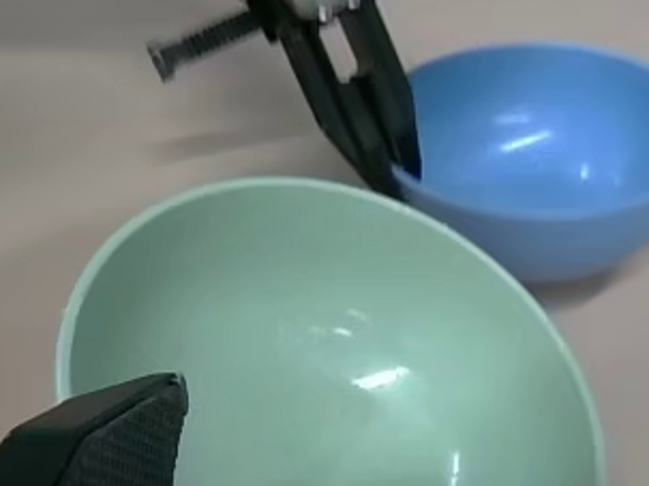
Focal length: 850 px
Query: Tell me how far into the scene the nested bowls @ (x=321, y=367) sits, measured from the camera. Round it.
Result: I can't find the nested bowls in this picture.
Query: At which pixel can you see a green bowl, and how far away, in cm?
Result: (x=335, y=416), 26 cm
